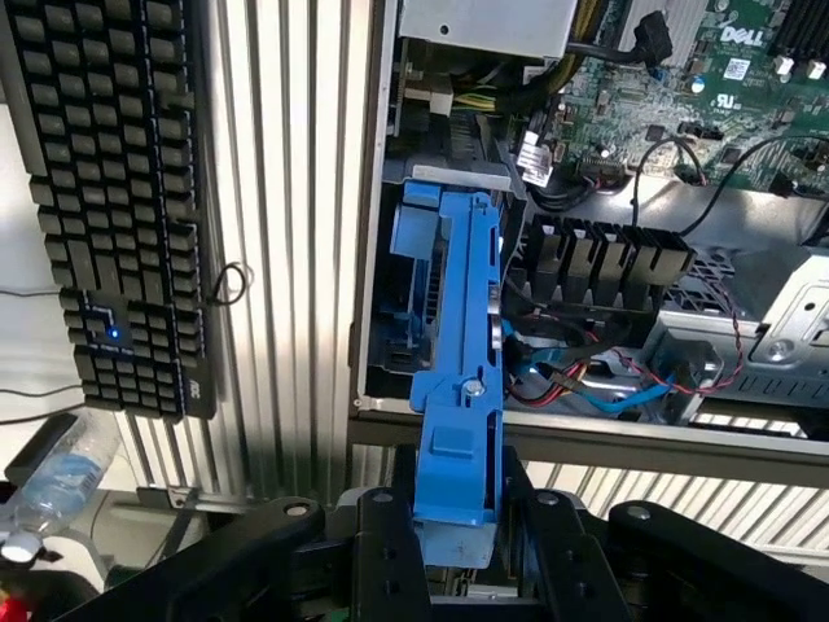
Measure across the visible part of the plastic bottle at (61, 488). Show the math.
Real size ≈ 7.0 cm
Endpoints: (37, 469), (83, 506)
Size in pixels = √((83 − 37)² + (506 − 469)²) = 59 px
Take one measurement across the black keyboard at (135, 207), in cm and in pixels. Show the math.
Real size ≈ 12.9 cm
Endpoints: (38, 213), (197, 204)
Size in pixels = √((197 − 38)² + (213 − 204)²) = 159 px
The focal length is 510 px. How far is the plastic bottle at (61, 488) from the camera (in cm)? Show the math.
Depth = focal length × real size ÷ size in pixels = 510 × 7.0 ÷ 59 = 60.5 cm
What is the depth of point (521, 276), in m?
0.334
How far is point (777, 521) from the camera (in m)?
0.635
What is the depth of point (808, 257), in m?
0.314
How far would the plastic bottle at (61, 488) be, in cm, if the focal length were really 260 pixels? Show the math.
Depth = focal length × real size ÷ size in pixels = 260 × 7.0 ÷ 59 = 30.8 cm
